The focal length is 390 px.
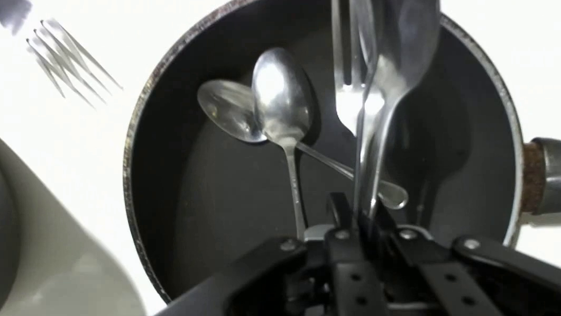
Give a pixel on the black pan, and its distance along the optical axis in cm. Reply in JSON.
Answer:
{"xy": [219, 217], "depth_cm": 23.3}

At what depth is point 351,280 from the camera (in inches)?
3.75

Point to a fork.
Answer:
(351,104)

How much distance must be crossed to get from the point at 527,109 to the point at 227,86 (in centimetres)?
16.9

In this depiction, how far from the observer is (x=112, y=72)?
0.22 m

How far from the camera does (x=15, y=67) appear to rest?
0.22m

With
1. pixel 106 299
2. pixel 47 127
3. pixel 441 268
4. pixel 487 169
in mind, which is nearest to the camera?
pixel 441 268

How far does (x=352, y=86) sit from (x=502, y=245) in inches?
3.77

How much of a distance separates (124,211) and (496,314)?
211 millimetres

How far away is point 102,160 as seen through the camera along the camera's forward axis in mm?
231

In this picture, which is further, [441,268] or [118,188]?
[118,188]

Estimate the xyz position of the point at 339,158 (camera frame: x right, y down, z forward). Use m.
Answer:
(0.034, 0.000, 0.223)

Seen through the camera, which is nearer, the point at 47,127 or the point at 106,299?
the point at 47,127

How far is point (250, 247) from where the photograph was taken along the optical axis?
0.780 feet

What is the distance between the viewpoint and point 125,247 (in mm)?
243

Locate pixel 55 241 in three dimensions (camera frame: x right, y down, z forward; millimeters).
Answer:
(-141, 52, 243)

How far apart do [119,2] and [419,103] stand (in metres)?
0.17

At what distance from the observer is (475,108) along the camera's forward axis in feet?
0.64

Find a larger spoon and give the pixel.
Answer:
(415, 26)

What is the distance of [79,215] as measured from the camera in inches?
9.39
